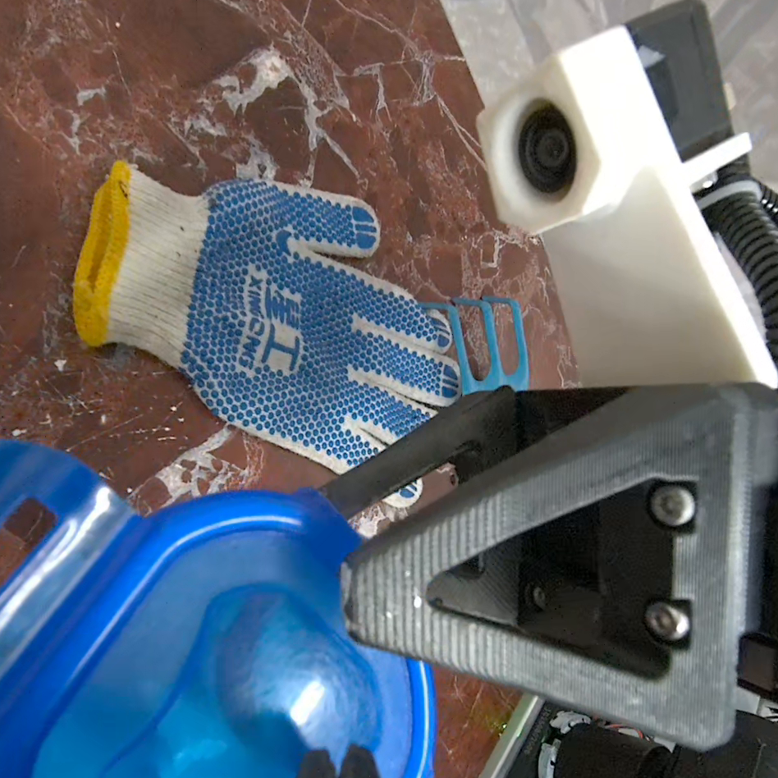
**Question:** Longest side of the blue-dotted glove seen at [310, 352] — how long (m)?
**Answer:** 0.218 m.

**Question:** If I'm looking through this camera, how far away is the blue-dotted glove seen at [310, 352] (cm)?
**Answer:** 28.0 cm.

